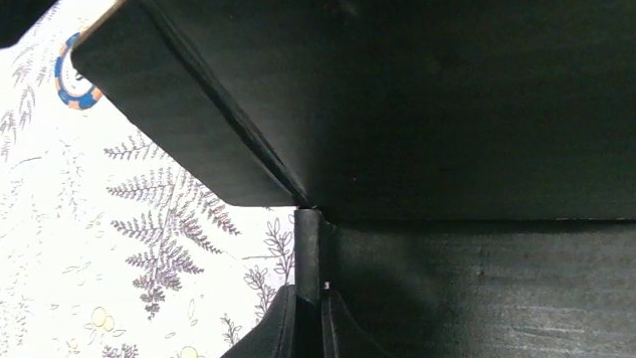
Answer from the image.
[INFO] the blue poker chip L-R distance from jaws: 5 inches to the left
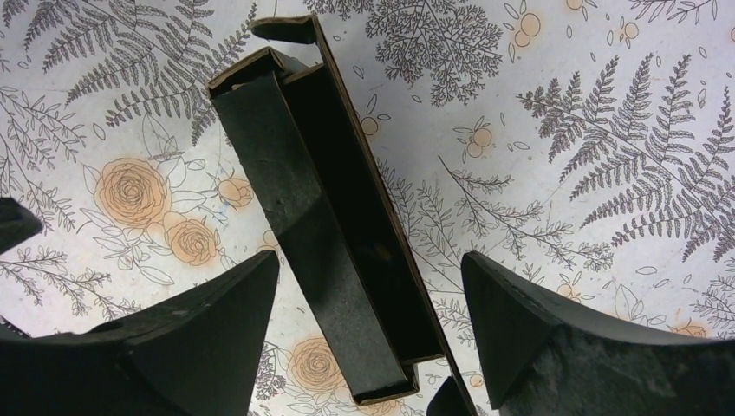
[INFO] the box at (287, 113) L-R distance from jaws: 1 inch to the left
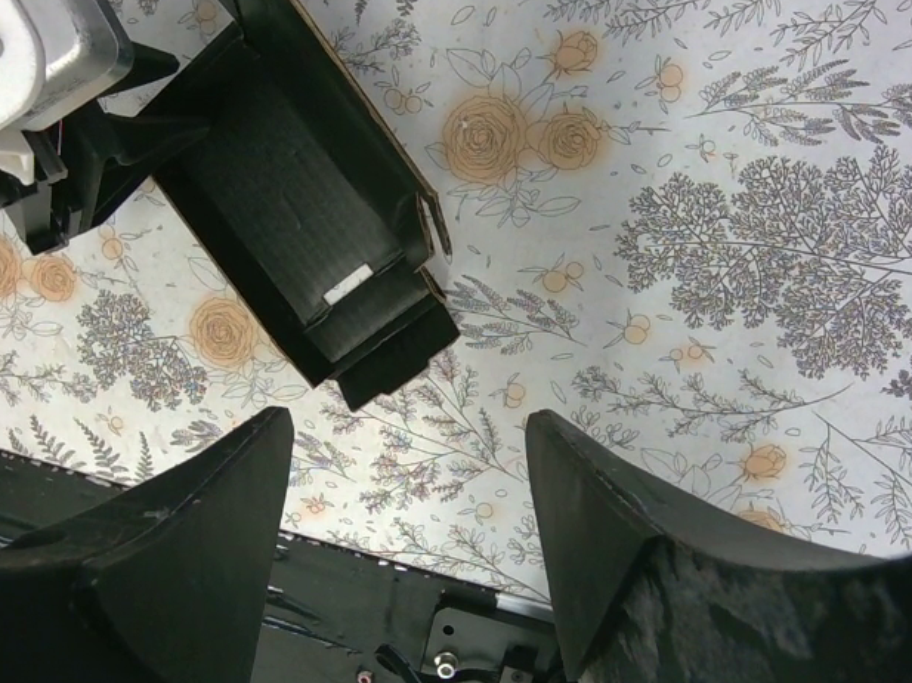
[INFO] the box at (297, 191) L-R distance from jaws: 2 inches to the left
